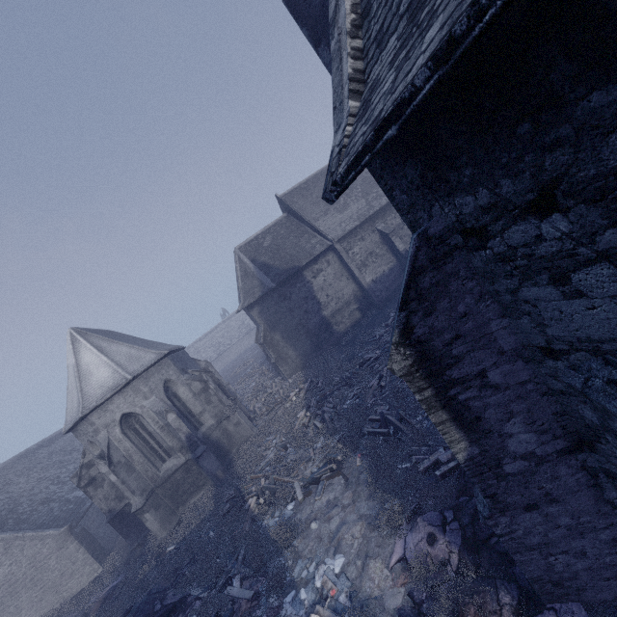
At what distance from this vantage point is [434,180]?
121 inches

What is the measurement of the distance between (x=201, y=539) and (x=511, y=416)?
13.9m

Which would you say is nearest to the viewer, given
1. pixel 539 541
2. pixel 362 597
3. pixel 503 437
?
pixel 503 437

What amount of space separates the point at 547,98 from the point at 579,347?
2249 mm

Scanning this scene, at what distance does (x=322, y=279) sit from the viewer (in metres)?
25.5

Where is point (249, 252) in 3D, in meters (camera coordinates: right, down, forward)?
(-5.10, -4.85, 26.53)

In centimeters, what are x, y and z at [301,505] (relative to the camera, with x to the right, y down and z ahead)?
(-26, 707, 1106)

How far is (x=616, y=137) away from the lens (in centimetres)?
188

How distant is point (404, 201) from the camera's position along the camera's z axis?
3.56 m

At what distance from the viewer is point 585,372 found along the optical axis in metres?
2.99

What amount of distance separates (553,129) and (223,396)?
1978 cm

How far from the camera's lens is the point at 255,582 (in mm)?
9227

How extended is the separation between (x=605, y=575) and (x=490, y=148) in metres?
5.86

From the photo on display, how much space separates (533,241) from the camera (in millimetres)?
2674

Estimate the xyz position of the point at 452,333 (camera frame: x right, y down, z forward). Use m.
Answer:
(1.72, 0.29, 3.68)

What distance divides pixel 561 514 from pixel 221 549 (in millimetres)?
11867

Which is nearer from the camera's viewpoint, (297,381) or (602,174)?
(602,174)

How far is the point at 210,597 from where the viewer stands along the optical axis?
9.61 metres

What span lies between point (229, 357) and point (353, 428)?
63.4 meters

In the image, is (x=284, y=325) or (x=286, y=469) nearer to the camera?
(x=286, y=469)

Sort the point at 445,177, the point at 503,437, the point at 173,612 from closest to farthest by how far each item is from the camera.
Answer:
the point at 445,177, the point at 503,437, the point at 173,612

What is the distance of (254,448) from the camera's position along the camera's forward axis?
17688 millimetres

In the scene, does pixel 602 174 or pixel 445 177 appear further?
pixel 445 177
